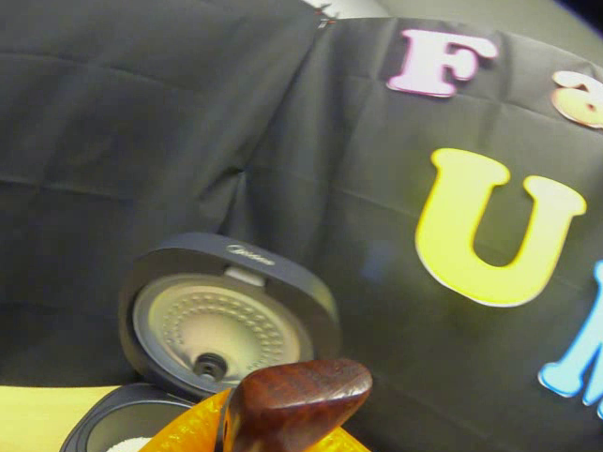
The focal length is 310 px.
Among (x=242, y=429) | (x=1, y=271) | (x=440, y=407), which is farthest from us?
(x=1, y=271)

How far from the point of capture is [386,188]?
639mm

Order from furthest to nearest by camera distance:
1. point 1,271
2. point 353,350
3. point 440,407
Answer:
point 1,271, point 353,350, point 440,407

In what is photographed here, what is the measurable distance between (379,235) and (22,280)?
116.9 centimetres

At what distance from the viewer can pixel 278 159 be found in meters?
0.78

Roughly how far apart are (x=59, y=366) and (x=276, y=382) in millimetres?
990

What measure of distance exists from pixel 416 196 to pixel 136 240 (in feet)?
2.31

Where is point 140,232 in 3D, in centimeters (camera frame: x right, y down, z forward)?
(-42.8, 0.7, 72.1)

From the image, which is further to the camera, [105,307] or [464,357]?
[105,307]

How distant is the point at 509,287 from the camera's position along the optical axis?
0.43 m

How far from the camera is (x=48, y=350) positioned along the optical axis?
0.59 m

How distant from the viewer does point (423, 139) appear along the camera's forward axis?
0.62 metres

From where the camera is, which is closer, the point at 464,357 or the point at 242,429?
the point at 242,429

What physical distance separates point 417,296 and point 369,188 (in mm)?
281

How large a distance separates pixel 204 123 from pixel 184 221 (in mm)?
321

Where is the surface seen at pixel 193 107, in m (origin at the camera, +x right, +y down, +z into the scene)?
(-0.294, -0.406, 0.774)

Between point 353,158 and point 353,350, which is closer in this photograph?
point 353,350

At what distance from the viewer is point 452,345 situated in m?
0.47

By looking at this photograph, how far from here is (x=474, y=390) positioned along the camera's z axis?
1.353 ft

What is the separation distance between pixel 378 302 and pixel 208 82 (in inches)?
32.35

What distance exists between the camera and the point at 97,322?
690mm

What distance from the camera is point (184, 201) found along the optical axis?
728mm

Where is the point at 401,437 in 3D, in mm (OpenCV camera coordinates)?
(236, 477, 450)
